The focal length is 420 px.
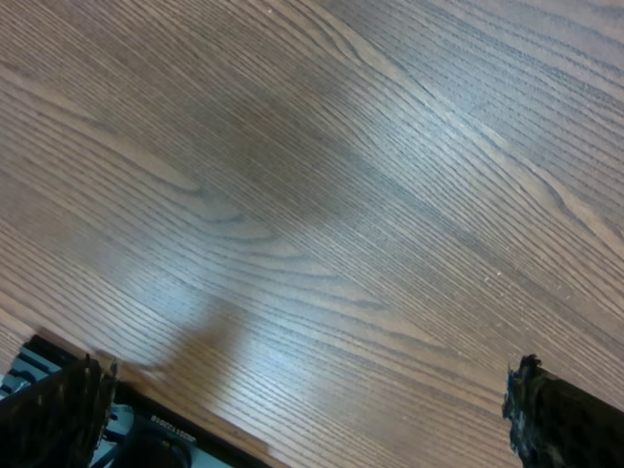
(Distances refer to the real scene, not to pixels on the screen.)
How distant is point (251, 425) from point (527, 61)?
394 millimetres

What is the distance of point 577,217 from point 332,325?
0.222 meters

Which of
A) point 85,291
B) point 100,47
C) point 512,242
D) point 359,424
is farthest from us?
point 359,424

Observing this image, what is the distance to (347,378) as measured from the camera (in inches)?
15.35

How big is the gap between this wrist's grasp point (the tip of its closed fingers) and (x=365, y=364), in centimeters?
30.6

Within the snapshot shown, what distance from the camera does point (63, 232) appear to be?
1.174 feet

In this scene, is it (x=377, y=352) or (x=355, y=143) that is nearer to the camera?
(x=355, y=143)

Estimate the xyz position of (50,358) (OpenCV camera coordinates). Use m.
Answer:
(-0.238, 0.113, 0.380)

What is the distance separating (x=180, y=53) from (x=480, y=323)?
1.081 feet

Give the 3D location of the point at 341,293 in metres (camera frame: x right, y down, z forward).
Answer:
(0.025, 0.051, 0.365)

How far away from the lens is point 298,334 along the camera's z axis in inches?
14.89

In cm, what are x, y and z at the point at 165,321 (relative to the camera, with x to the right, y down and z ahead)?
(-13.2, 7.9, 37.9)

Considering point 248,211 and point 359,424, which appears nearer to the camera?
point 248,211

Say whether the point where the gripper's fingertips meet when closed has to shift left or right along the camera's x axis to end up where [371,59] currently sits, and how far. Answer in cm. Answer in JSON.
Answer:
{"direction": "right", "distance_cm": 4.4}

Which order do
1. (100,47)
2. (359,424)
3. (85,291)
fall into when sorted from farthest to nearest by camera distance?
(359,424) > (85,291) > (100,47)

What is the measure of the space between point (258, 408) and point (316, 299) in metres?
0.129

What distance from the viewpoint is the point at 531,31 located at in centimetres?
30.1

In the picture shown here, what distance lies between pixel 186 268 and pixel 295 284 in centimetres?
9.5

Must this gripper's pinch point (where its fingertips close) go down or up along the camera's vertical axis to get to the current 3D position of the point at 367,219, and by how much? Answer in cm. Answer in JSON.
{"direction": "up", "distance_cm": 4.6}

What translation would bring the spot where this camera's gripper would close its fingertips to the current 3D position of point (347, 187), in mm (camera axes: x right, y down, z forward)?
(29, -71, 243)

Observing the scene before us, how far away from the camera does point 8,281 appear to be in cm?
37.3

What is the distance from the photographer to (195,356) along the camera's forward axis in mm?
389

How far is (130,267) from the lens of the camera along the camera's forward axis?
1.197 ft

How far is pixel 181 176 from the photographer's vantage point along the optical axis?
0.340 meters

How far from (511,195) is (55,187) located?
37.2 cm

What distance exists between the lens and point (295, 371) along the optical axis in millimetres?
389

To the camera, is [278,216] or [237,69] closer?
[237,69]
